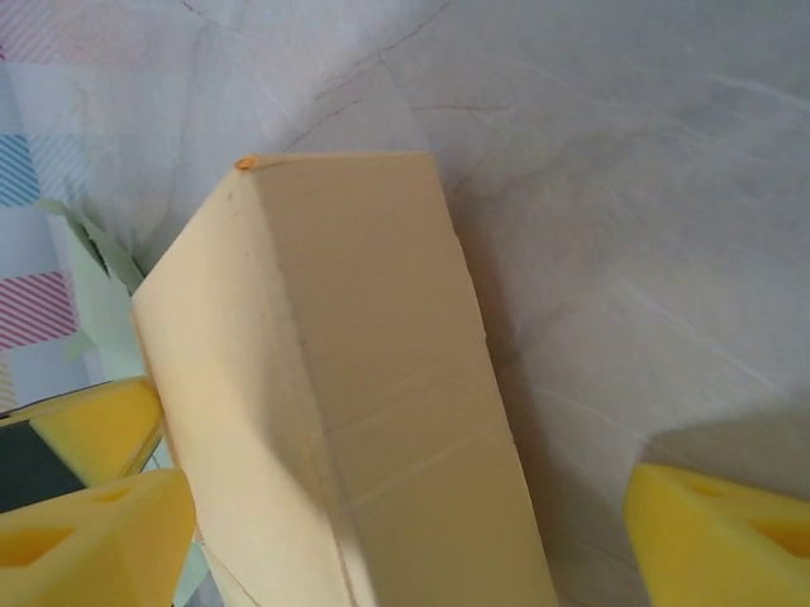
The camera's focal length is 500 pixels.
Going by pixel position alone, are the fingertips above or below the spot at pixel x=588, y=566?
Above.
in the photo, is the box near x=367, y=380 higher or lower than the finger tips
Higher.
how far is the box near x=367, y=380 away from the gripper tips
25 mm.
